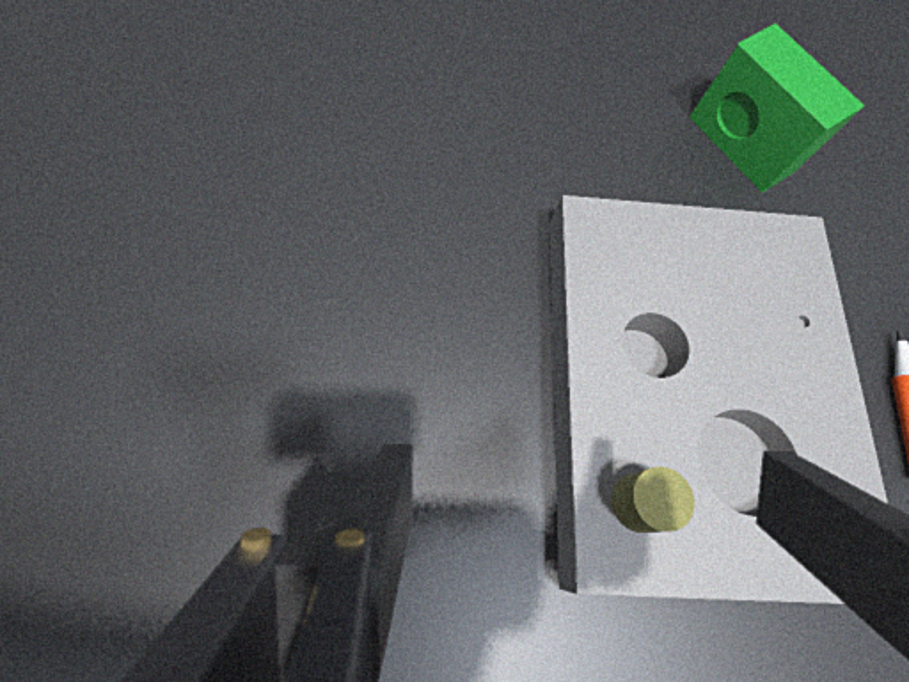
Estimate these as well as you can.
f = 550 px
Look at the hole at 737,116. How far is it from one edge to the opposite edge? 3.0 cm
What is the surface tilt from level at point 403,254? 0°
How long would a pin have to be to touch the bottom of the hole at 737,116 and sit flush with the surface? 0.3 cm
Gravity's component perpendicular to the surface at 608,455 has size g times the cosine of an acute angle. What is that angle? 0°
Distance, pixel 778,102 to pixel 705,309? 13.8 cm
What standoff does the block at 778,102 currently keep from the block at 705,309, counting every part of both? 3.7 cm
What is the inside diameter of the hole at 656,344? 3.6 cm
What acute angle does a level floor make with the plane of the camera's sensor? 21°
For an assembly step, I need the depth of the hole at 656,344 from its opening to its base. 2.6 cm
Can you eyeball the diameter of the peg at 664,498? 2.7 cm
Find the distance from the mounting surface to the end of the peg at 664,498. 2.7 cm
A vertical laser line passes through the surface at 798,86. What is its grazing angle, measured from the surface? 89°
